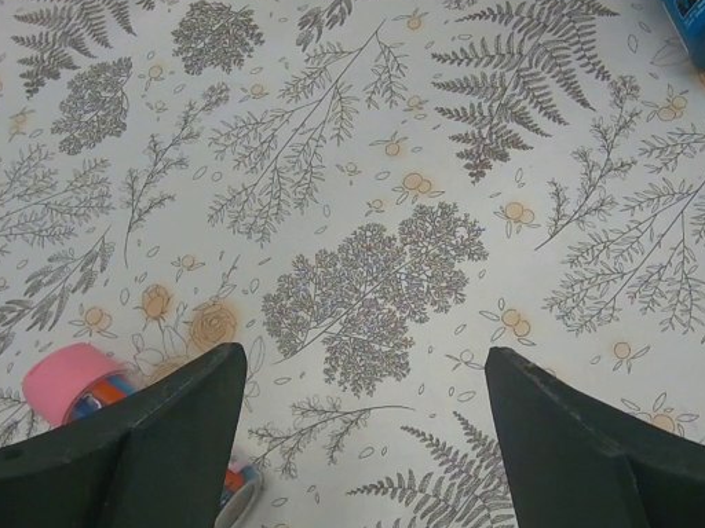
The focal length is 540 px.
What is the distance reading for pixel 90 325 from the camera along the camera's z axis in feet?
1.04

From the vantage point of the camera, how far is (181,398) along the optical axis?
0.10 meters

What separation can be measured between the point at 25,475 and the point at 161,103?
1.091 ft

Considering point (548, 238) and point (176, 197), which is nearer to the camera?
point (548, 238)

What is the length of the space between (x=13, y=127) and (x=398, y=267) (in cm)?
27.5

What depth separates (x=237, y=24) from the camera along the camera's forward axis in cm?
36.4

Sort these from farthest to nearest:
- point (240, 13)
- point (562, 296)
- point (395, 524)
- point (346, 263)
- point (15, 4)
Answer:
1. point (15, 4)
2. point (240, 13)
3. point (346, 263)
4. point (562, 296)
5. point (395, 524)

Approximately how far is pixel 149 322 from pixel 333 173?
138mm

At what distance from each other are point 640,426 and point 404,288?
0.21m

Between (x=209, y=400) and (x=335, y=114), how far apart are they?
248 millimetres

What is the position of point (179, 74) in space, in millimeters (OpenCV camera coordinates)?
(-112, -123, 359)

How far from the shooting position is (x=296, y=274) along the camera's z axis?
12.16 inches

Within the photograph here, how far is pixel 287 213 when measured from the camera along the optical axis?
1.052 feet

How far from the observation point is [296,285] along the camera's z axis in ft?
1.01

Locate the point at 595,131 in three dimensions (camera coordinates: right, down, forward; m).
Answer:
(0.140, -0.076, 0.309)

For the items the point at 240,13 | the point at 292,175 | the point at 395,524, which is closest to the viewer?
the point at 395,524

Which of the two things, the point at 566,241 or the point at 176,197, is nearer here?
the point at 566,241

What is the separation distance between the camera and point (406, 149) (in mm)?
321

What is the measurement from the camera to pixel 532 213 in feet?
0.98

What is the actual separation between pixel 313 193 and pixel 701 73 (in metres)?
0.24

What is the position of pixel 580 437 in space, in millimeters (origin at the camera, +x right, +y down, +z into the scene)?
(36, 28, 83)

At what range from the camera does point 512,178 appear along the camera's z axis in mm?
307
